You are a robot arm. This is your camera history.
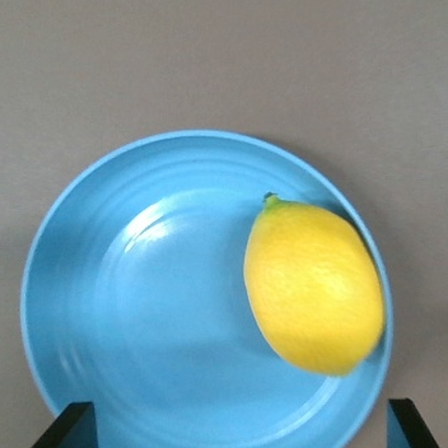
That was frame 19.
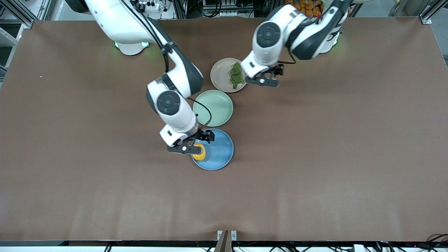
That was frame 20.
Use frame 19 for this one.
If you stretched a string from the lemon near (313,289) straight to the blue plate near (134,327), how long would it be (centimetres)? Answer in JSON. {"estimate_cm": 11.5}
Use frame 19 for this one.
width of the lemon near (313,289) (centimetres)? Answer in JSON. {"estimate_cm": 6.4}
